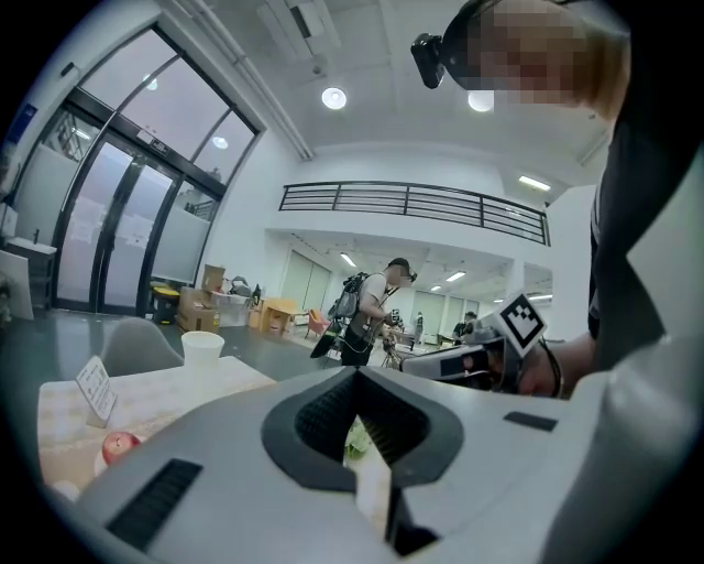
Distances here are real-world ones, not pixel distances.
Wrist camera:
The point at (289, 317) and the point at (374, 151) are 193.5 inches apart.
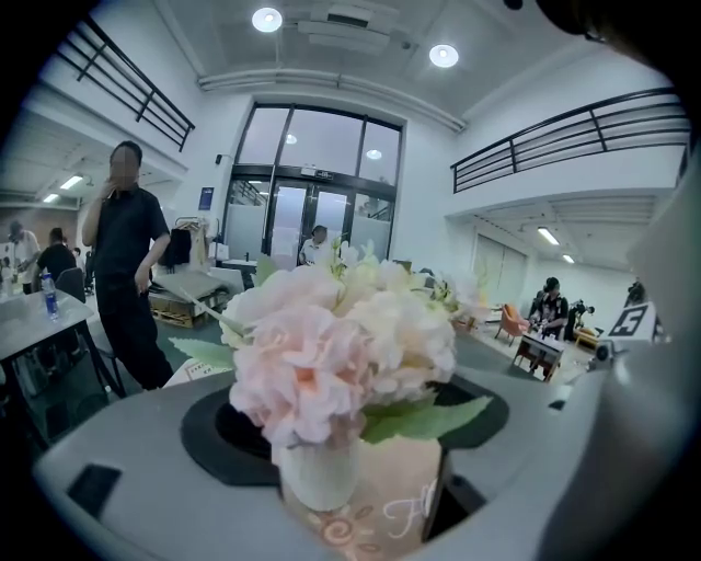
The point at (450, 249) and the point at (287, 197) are 150.0 inches apart.
